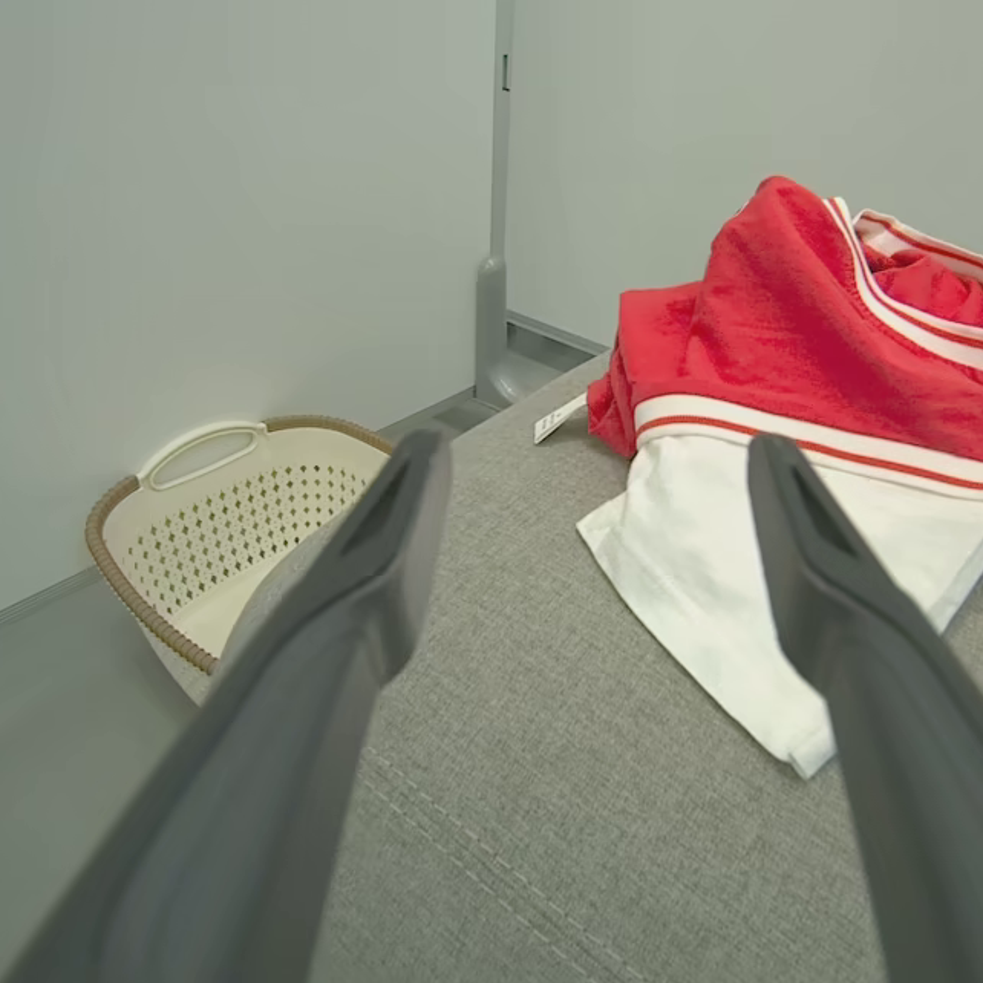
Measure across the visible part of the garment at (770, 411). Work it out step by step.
True size ≈ 18.6 cm
Opposite edges: (633, 292), (971, 587)
Apparent size = √((971 − 633)² + (587 − 292)²) = 449 px
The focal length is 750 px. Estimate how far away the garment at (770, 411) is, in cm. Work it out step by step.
Distance from the camera = focal length × true size ÷ apparent size = 750 × 18.6 ÷ 449 = 31.1 cm
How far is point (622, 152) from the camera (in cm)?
94.5
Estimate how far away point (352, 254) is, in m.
0.695
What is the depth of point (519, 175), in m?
1.036
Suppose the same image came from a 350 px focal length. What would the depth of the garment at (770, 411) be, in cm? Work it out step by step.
Distance from the camera = focal length × true size ÷ apparent size = 350 × 18.6 ÷ 449 = 14.5 cm
